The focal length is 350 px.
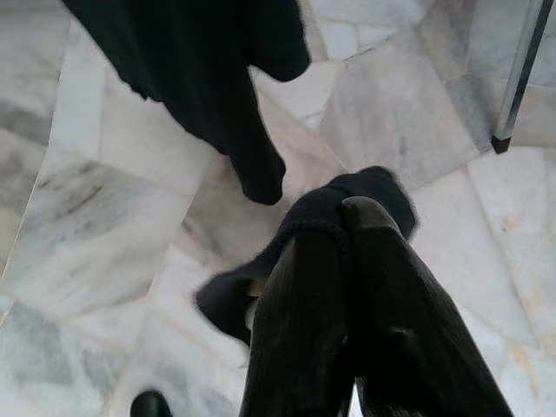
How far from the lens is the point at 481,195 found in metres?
0.683

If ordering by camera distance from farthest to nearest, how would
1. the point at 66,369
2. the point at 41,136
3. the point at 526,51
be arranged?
the point at 41,136 → the point at 66,369 → the point at 526,51

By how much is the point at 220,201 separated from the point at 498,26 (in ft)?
2.357

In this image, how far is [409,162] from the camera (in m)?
0.704

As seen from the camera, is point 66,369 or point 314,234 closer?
point 314,234

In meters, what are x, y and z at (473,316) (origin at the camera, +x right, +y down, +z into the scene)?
(0.358, 0.207, 0.641)

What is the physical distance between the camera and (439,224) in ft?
2.217

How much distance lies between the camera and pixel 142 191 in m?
0.731

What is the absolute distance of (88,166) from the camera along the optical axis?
756 millimetres

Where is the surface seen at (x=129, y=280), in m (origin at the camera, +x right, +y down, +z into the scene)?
(-0.294, 0.150, 0.688)

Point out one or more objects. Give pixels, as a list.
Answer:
- dark garment (346, 193)

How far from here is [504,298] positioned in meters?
0.645

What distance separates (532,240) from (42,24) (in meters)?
1.190

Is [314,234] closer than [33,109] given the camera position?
Yes

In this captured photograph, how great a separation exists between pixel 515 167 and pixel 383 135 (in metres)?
0.264

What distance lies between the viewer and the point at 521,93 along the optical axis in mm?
601

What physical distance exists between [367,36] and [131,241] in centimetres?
67.2

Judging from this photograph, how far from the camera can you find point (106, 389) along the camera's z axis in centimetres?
64.3
